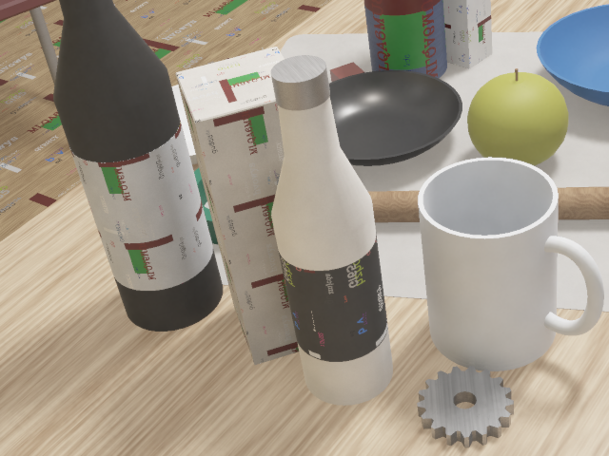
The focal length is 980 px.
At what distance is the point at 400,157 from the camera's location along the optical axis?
31.93 inches

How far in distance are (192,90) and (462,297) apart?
20.9cm

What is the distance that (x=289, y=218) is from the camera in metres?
0.558

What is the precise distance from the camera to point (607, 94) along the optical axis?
820 mm

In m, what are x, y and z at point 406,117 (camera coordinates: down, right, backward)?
(-0.102, 0.094, -0.901)

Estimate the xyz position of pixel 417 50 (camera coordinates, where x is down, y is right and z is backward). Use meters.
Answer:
(-0.166, 0.105, -0.917)

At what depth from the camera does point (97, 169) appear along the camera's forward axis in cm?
63.6

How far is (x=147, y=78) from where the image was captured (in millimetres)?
616

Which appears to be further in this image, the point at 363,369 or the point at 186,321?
the point at 186,321

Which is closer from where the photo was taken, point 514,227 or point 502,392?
point 502,392

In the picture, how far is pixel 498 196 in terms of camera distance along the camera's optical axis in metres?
0.655

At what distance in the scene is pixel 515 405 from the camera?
617mm

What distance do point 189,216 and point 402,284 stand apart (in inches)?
6.53

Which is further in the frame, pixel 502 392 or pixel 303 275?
pixel 502 392

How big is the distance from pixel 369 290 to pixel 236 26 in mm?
2278

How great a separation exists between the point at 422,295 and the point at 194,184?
0.600ft

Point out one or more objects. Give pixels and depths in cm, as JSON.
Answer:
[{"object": "gear", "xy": [472, 419], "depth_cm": 60.0}, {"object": "bottle", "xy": [327, 245], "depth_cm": 55.7}]

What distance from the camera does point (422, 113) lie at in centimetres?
89.6
